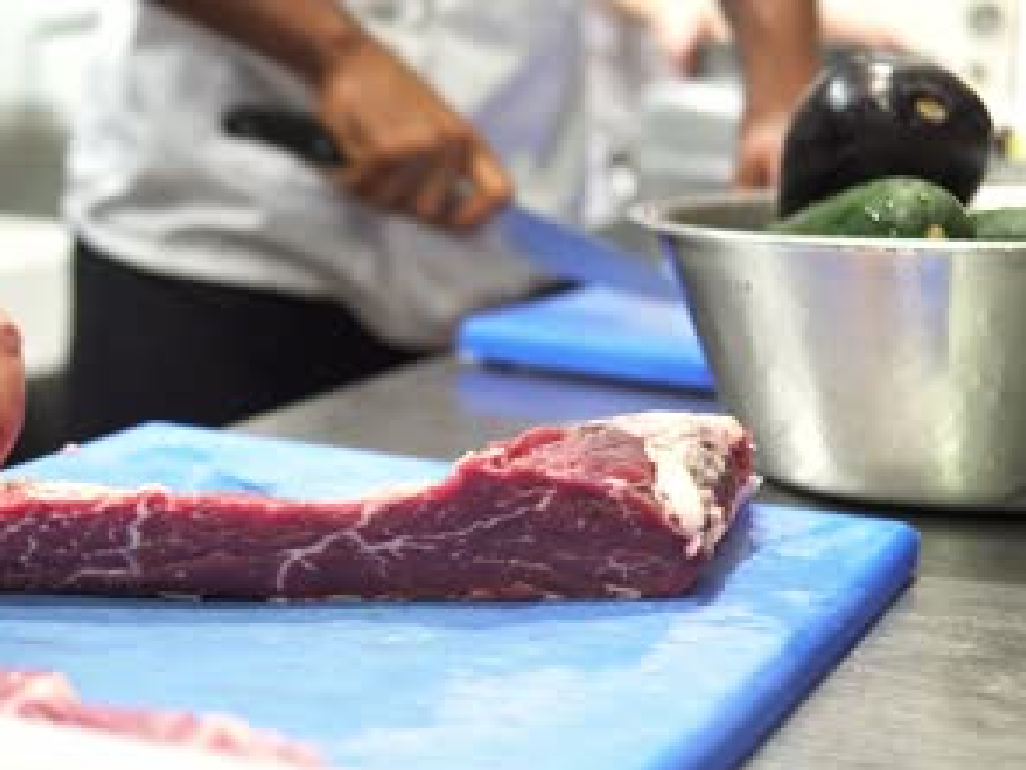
Query: In this picture, how far from the camera is the blue cutting board located at (400, 666)?
Result: 1.16 meters
Query: Hey, which is nearer the camera, the knife or the raw meat located at (344, 547)?
Result: the raw meat
